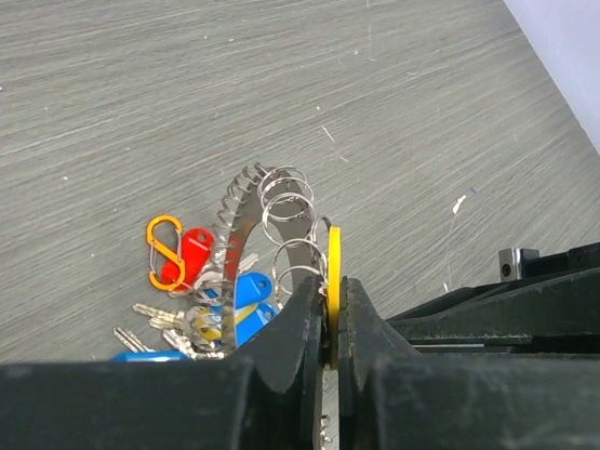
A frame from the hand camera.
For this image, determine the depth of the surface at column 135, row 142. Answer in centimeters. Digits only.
33.5
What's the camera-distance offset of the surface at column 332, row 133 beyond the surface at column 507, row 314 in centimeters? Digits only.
26.1
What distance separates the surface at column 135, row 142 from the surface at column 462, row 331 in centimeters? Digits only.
26.5
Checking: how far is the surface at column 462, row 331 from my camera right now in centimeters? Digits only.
15.2
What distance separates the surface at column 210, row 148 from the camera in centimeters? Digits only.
35.7
